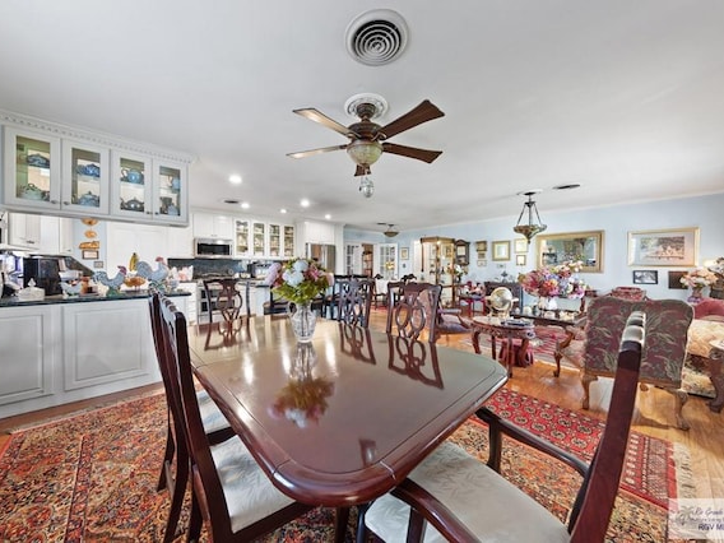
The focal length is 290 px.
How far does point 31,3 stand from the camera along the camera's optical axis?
1268 mm

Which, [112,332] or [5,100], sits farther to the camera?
[112,332]

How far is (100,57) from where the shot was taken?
5.27 ft

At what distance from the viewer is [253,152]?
2.95 m

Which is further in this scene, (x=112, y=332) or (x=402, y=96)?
(x=112, y=332)

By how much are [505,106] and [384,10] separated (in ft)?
4.21

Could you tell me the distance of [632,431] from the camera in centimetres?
219

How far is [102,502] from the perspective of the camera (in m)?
1.40

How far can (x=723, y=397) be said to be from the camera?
2338 millimetres

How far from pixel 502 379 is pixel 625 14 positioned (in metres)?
1.75

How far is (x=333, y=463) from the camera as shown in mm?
653

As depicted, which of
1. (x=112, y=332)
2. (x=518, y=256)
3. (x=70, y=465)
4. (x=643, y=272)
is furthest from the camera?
(x=518, y=256)

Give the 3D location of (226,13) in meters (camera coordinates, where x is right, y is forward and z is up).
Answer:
(-0.63, 1.34, 1.19)

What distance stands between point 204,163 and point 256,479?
331cm

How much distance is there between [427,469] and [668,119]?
319 centimetres

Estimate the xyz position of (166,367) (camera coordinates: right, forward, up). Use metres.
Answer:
(-0.73, 1.08, -0.36)

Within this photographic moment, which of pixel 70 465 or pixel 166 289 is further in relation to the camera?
pixel 166 289

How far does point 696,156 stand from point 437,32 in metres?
3.52

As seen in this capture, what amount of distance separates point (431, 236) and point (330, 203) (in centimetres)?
394

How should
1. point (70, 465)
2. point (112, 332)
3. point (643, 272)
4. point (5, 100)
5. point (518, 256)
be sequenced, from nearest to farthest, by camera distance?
point (70, 465) → point (5, 100) → point (112, 332) → point (643, 272) → point (518, 256)

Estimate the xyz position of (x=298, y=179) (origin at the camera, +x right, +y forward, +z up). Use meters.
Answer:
(-0.84, 3.86, 1.22)

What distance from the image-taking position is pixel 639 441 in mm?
1998

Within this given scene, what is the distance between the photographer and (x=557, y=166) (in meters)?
3.45
